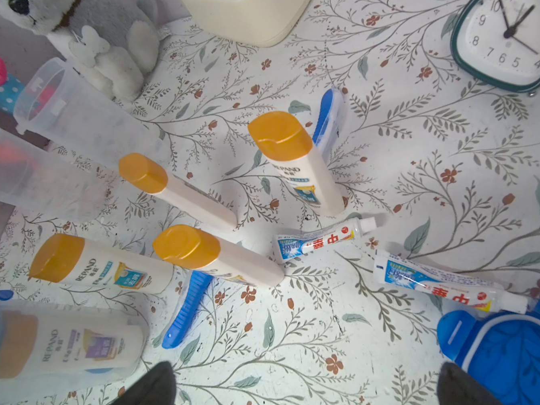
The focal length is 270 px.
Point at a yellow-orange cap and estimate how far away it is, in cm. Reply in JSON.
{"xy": [279, 134], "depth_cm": 16.7}
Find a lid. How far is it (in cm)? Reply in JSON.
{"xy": [57, 256], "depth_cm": 22.2}
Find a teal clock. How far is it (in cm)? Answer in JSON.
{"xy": [520, 32], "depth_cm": 20.7}
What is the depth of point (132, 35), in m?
0.44
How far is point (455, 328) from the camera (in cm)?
19.4
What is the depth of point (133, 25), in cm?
44.2
